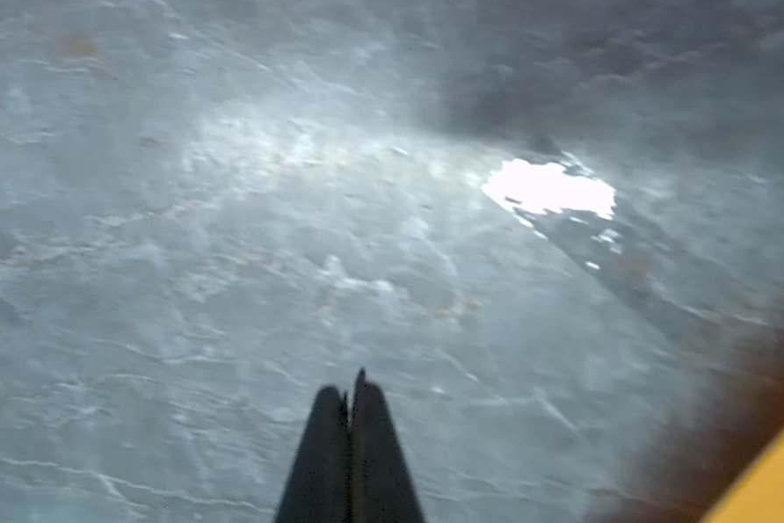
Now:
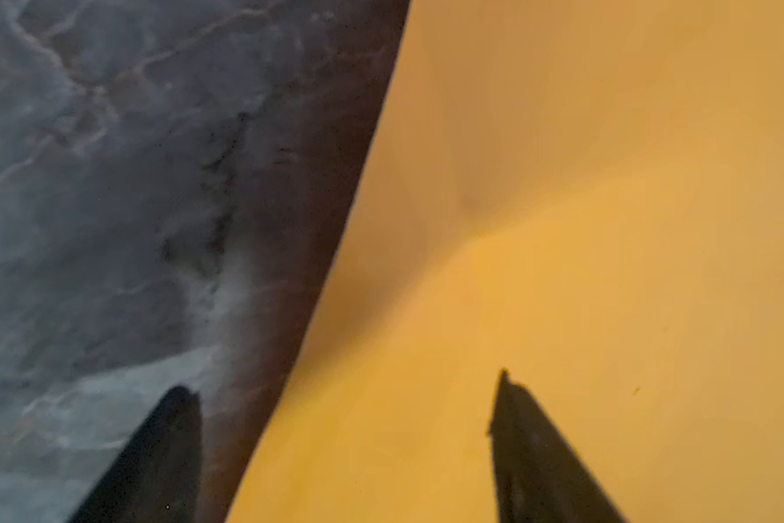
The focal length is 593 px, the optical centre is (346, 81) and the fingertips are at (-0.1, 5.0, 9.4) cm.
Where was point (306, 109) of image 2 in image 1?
out of view
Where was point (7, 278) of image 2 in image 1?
[674, 134]
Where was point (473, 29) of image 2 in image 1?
out of view
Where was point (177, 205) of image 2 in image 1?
out of view
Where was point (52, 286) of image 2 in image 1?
[699, 151]
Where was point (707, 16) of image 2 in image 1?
out of view
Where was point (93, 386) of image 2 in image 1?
[698, 250]
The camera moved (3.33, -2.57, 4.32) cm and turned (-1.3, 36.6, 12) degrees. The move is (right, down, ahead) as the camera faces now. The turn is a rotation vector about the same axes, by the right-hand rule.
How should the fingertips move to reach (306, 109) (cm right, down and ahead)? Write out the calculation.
Same point in image 1: out of view, so can't triangulate
Estimated depth ≈ 9.8 cm
Right of the camera = (x − centre x) × depth ÷ focal length = (306 − 346) × 9.8 ÷ 593 = -0.7 cm
Down from the camera = (y − centre y) × depth ÷ focal length = (109 − 81) × 9.8 ÷ 593 = 0.5 cm
From the fingertips = (right, down, depth) − fingertips = (-0.7, 0.5, 9.8) − (-0.1, 5.0, 9.4) = (-0.6, -4.5, 0.4) cm
Between the fingers? no
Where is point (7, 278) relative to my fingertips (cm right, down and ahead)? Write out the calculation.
Same point in image 1: (674, 134)
Lens distortion: small
Corrected for the turn = (674, 134) rotated by (1.3, -36.6, -12) degrees = (271, 91)
Shift in x = 271 − 7 = 264 px
Pixels from centre = 271 − 346 = -75 px
Depth = (focal length × move right − pixels from centre × move ahead) ÷ shift = (593 × 3.33 − (-75) × 4.32) ÷ 264 = (1974.69 − (-324)) ÷ 264 = 2298.69 ÷ 264 = 8.7 cm
Right of the camera ≈ -5.0 cm
Down from the camera ≈ 2.7 cm
From the fingertips = (right, down, depth) − fingertips = (-5.0, 2.7, 8.7) − (-0.1, 5.0, 9.4) = (-4.9, -2.3, -0.7) cm
Between the fingers? no
